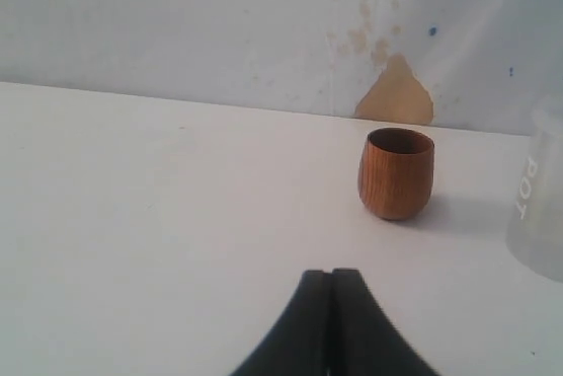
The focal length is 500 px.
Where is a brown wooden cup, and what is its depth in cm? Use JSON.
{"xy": [397, 163], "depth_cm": 46.2}
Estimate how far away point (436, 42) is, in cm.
64.6
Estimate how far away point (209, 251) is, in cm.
42.3
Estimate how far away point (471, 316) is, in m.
0.381
